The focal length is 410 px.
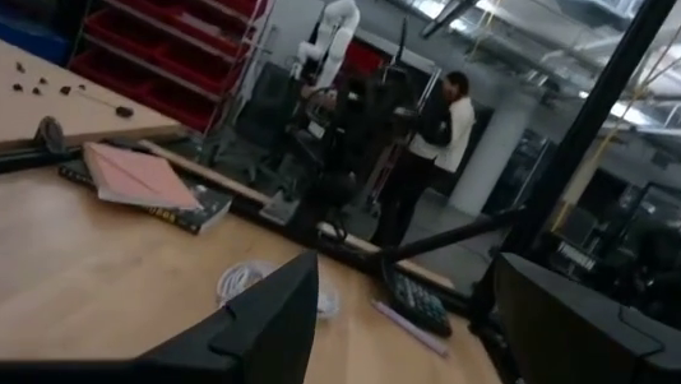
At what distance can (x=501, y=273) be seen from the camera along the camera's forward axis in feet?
0.318

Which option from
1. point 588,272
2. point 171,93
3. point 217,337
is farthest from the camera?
point 171,93

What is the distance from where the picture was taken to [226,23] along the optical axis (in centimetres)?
282.1

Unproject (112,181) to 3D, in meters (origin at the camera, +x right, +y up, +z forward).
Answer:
(-0.303, 0.013, 0.569)

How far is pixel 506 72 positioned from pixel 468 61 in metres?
0.446

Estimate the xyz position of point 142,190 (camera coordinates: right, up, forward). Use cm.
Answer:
(-27.2, 0.2, 58.6)

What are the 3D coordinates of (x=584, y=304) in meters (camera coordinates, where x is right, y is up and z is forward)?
(0.044, -0.020, 0.071)

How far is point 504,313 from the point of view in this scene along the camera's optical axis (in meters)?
0.095

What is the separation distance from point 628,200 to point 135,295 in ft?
15.174

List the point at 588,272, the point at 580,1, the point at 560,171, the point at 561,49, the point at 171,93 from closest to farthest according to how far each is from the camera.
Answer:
the point at 560,171 → the point at 588,272 → the point at 171,93 → the point at 580,1 → the point at 561,49

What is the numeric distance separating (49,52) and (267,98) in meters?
1.385

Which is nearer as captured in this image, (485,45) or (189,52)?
(189,52)

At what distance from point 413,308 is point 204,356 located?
599 mm

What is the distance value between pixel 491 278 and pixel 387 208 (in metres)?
2.475

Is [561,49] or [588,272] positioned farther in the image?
[561,49]

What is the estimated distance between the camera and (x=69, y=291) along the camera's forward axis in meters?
0.385

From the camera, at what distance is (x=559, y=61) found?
14.170 ft

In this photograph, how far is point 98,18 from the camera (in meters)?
2.695

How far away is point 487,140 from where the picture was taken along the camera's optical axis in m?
4.657

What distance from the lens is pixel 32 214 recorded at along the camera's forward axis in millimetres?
469

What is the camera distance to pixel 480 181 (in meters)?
4.680

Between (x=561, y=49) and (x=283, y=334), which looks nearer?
(x=283, y=334)

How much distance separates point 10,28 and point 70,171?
231.2cm
